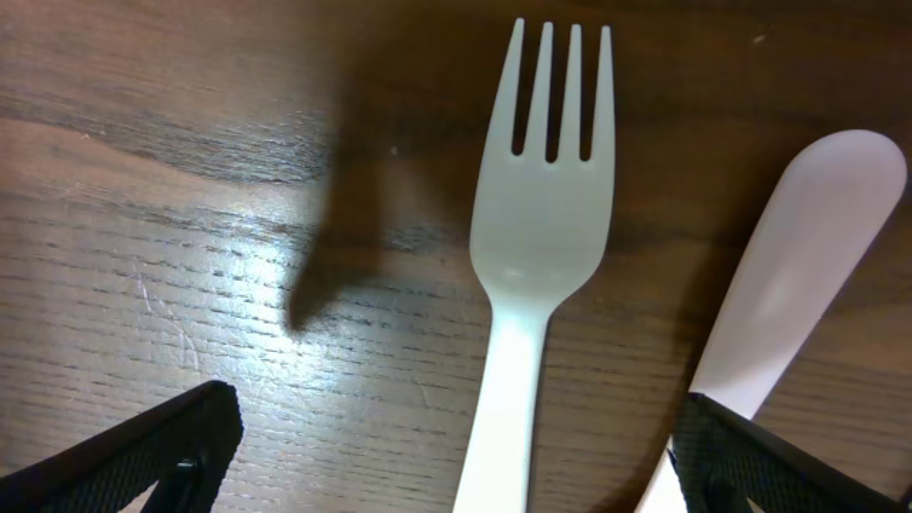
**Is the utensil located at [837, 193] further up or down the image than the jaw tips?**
The utensil located at [837, 193] is further up in the image.

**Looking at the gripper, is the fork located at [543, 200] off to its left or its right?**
right

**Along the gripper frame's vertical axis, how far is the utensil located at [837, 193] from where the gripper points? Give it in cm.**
You'd move 4.6 cm up.

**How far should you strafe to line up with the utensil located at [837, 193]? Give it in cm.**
Around 7.2 cm to the right.

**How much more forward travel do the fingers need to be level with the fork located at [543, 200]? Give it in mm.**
About 10 mm along the axis.

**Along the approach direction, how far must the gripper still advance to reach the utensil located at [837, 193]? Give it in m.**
Roughly 0.012 m ahead of the tips.

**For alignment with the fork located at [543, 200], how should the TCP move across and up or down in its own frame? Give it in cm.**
It's 1.7 cm to the right and 4.5 cm up.

